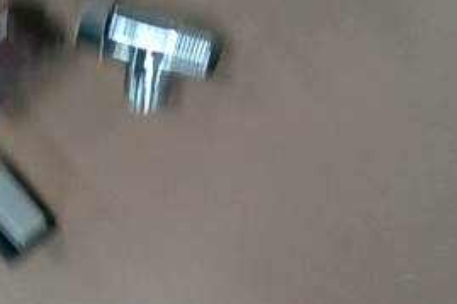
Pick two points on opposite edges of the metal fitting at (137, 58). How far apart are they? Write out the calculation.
True span ~ 5.0 cm
Edges: (77, 37), (191, 77)
Span in pixels = sqrt((191 - 77)**2 + (77 - 37)**2) = 121 px
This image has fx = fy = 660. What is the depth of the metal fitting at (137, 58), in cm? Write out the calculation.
Depth = focal length * true span / span in pixels = 660 * 5.0 / 121 = 27.3 cm
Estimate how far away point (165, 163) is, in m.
0.31
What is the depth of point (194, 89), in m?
0.28
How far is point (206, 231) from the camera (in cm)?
31.9
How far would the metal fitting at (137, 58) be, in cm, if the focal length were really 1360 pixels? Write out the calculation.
Depth = focal length * true span / span in pixels = 1360 * 5.0 / 121 = 56.2 cm
